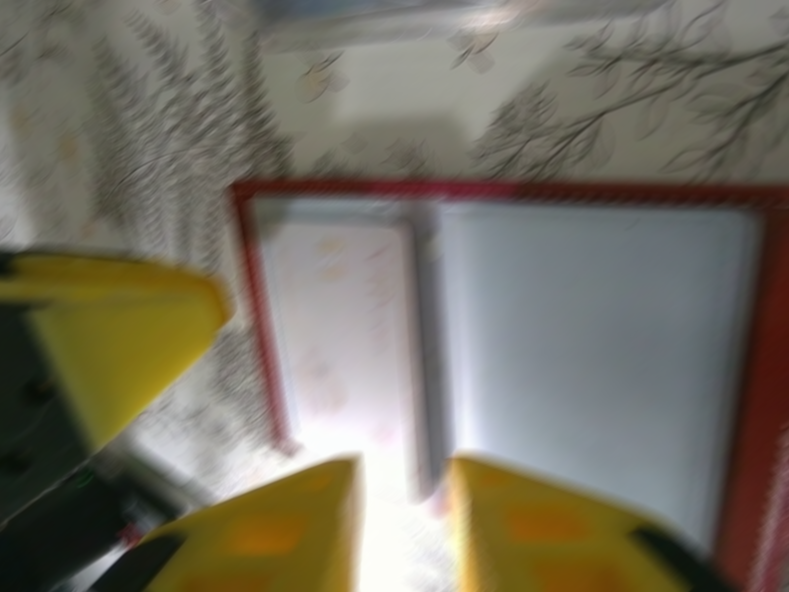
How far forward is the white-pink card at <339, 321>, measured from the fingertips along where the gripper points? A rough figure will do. 6 cm
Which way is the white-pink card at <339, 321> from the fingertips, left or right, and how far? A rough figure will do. 2 cm to the left
